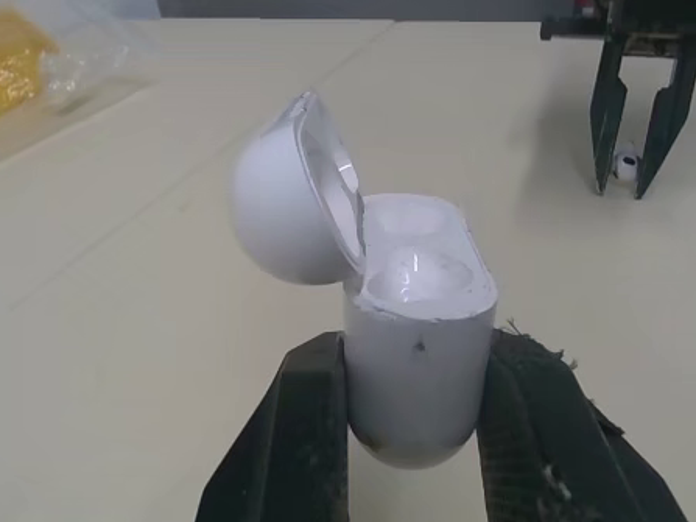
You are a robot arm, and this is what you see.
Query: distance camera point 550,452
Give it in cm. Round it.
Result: 6cm
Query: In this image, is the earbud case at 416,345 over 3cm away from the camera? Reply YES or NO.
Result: YES
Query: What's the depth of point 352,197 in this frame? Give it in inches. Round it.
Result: 4in
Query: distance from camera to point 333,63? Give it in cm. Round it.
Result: 55cm
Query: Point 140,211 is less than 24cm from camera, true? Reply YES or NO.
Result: NO
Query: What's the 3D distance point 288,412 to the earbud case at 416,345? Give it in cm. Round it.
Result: 2cm
